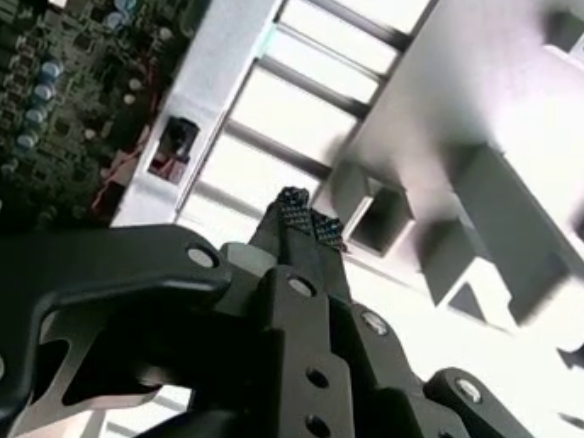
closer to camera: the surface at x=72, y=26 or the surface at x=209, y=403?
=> The surface at x=209, y=403 is in front.
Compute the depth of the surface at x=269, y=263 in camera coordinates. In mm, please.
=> Estimated at 136 mm.
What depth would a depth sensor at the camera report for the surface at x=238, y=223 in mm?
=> Depth: 397 mm.
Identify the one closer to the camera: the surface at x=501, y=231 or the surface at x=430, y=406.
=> That's the surface at x=430, y=406.
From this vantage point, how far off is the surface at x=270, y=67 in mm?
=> Estimated at 357 mm.
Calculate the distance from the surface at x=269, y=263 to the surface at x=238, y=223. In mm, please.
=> 262 mm
